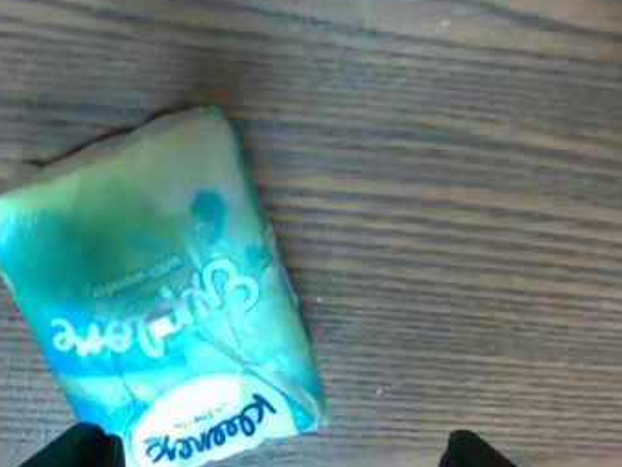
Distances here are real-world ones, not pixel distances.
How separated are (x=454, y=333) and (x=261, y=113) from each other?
7.8cm

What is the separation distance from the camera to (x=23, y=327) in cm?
14.5

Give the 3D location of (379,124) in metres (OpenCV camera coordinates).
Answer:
(0.016, -0.026, 0.144)

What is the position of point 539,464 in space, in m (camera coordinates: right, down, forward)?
(0.068, 0.069, 0.181)

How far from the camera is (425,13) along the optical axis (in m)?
0.139

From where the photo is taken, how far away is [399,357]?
0.163m

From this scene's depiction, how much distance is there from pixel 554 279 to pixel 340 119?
7.3 centimetres

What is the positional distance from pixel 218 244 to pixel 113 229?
0.020m

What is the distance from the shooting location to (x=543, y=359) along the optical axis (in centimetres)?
17.0

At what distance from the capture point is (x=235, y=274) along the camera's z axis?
0.391 ft

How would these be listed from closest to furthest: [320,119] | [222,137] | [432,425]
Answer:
[222,137] → [320,119] → [432,425]

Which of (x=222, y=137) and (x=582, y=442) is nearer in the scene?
(x=222, y=137)

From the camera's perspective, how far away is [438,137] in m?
0.147

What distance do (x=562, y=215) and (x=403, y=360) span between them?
0.056m

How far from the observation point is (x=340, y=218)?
0.149m

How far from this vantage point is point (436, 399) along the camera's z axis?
0.169m

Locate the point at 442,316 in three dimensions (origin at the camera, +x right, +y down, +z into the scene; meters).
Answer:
(0.035, 0.022, 0.162)

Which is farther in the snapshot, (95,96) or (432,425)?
(432,425)

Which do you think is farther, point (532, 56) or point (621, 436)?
point (621, 436)

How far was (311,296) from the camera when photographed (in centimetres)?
15.4

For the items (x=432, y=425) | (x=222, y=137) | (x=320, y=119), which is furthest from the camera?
(x=432, y=425)
